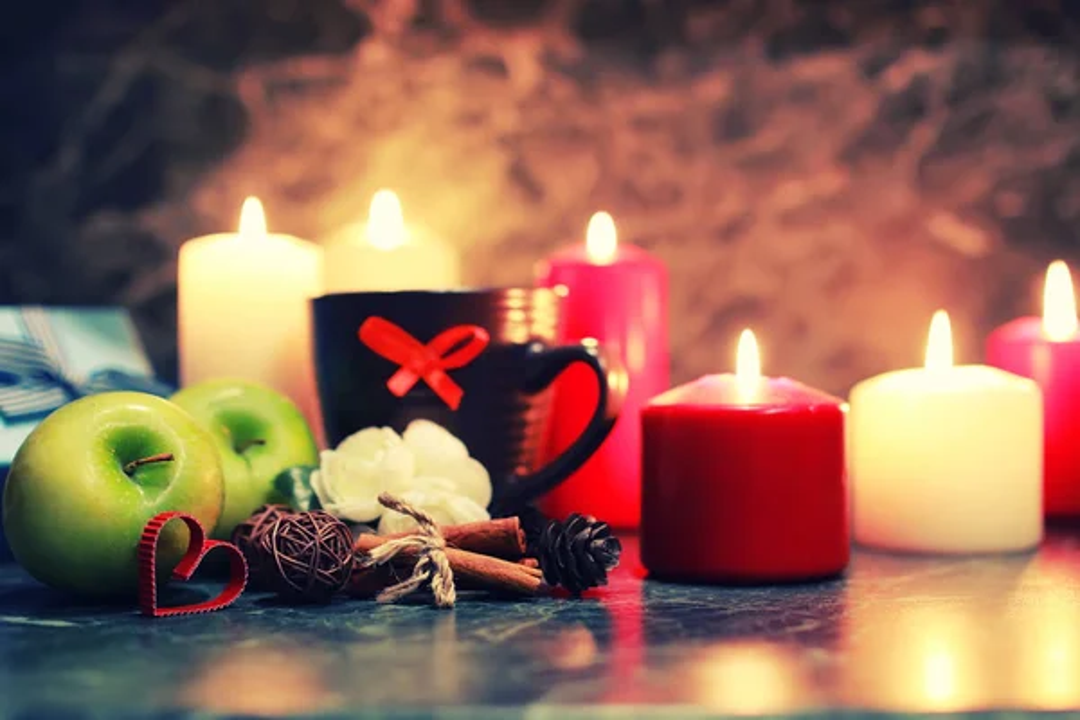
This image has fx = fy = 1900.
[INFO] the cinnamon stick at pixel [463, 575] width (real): 13 mm
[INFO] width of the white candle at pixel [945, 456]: 83 mm
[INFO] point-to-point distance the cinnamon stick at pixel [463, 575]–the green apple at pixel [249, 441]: 143 mm
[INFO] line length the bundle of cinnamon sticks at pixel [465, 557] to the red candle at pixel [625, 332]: 188 mm
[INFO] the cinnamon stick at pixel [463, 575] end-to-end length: 70 mm
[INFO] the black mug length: 128 mm
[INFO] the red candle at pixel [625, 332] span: 137 mm
